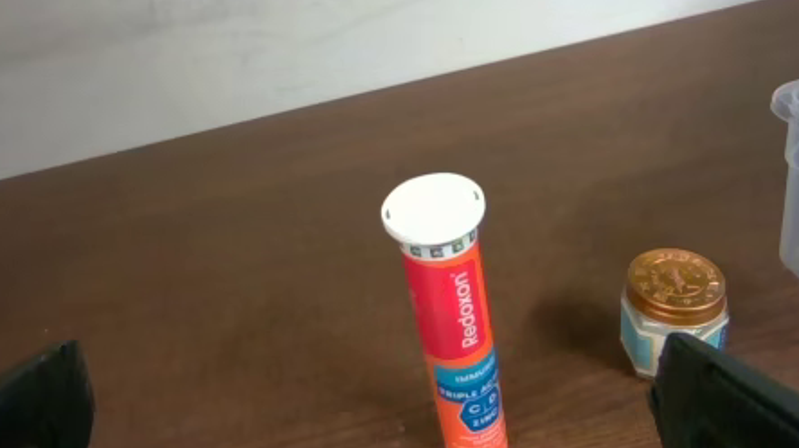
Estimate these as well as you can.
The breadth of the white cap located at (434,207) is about 1.3 inches.
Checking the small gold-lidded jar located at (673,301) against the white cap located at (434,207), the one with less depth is the white cap.
